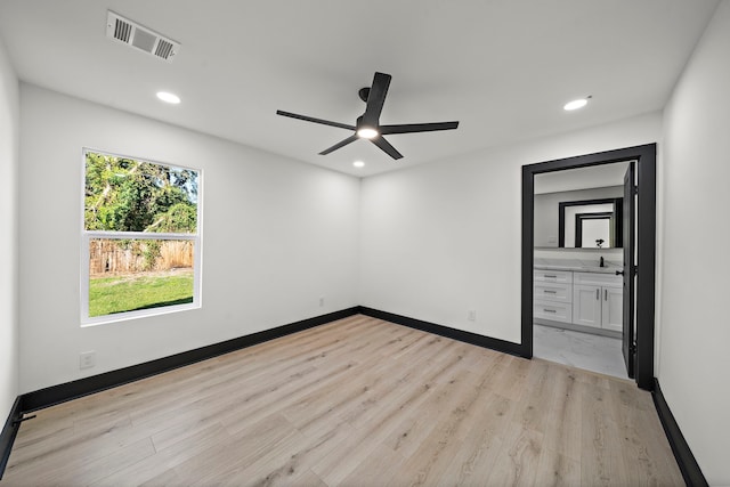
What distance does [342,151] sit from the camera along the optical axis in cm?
349

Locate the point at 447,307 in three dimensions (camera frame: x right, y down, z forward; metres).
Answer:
(1.10, 0.85, 3.75)

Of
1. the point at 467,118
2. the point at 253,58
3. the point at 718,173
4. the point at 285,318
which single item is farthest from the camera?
the point at 285,318

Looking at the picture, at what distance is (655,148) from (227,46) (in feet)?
11.2

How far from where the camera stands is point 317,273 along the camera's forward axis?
13.8 ft

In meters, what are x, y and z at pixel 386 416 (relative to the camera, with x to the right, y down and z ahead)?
(0.15, 1.26, 2.04)

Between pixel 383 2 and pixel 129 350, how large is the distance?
10.7 ft

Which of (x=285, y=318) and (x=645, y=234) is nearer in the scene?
(x=645, y=234)

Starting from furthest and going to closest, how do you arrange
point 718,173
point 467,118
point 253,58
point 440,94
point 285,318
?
point 285,318, point 467,118, point 440,94, point 253,58, point 718,173

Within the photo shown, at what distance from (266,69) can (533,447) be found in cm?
299

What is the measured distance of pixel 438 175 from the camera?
3854 mm

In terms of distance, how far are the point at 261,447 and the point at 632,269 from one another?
340 cm

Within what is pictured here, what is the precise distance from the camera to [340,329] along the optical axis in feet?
13.2

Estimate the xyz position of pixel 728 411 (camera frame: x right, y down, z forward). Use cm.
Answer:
(155, 72, 120)

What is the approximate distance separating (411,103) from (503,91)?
0.69 meters

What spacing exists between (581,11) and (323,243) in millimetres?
3540

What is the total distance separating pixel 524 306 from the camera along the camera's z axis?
10.1 feet

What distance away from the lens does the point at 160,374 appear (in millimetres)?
2631

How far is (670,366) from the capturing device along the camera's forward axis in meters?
1.99

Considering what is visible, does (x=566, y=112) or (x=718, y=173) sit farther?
(x=566, y=112)

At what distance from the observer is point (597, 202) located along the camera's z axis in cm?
439

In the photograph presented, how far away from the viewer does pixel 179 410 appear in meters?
2.10

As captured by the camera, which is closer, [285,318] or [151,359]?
[151,359]
